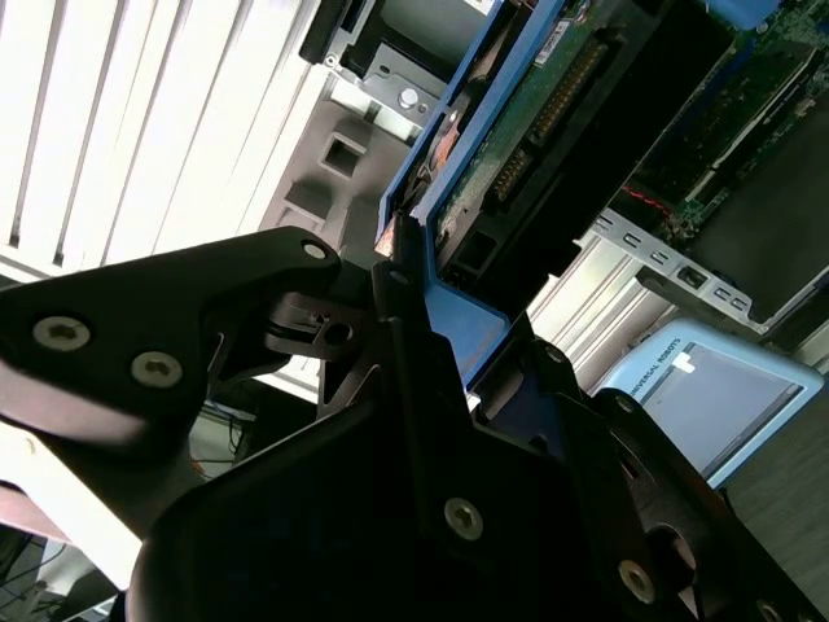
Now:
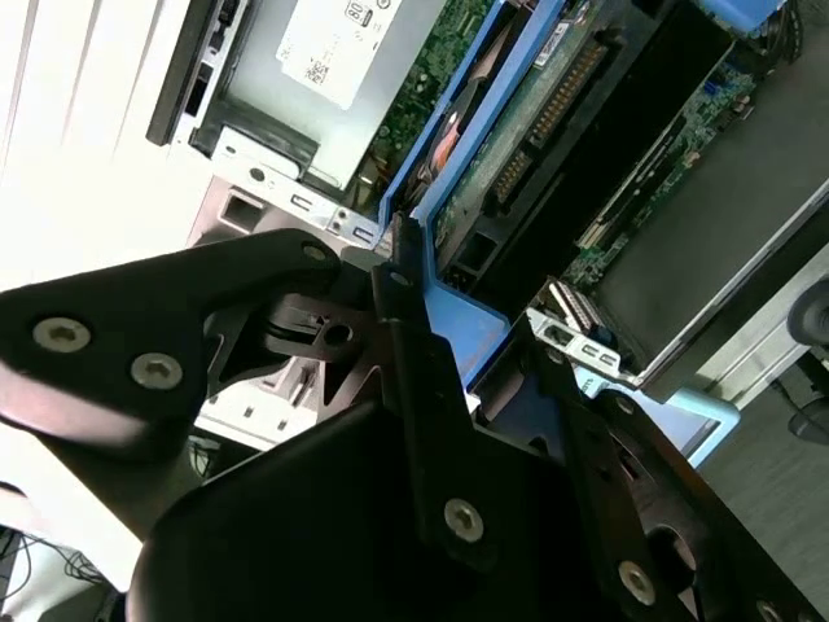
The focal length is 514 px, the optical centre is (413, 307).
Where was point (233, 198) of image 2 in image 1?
[335, 142]
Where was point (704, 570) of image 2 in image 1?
on the gripper
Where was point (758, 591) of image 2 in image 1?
on the gripper
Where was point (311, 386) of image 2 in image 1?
hidden
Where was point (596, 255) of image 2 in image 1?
[693, 210]
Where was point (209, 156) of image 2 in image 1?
[361, 75]
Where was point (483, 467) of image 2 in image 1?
on the gripper
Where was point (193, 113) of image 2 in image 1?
[349, 30]
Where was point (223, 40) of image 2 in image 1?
out of view
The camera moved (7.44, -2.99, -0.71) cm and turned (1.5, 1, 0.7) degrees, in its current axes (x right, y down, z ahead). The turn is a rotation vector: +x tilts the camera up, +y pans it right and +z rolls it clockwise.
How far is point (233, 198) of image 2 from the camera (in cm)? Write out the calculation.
Match in image 1: (335, 142)
Lens distortion: small
Without the rotation = (335, 142) rotated by (-1.5, -1, -0.7) degrees = (325, 157)
Shift in x = 325 - 233 = 92 px
Pixels from centre = 325 - 413 = -88 px
Depth = (focal length · move right - pixels from centre · move ahead) / shift = (514 · 7.44 - (-88) · (-0.71)) / 92 = (3824.16 - 62.48) / 92 = 3761.68 / 92 = 40.9 cm
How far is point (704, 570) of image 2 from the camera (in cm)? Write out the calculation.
Match in image 1: it moves with the camera, so can't triangulate
Estimated depth ≈ 8.9 cm
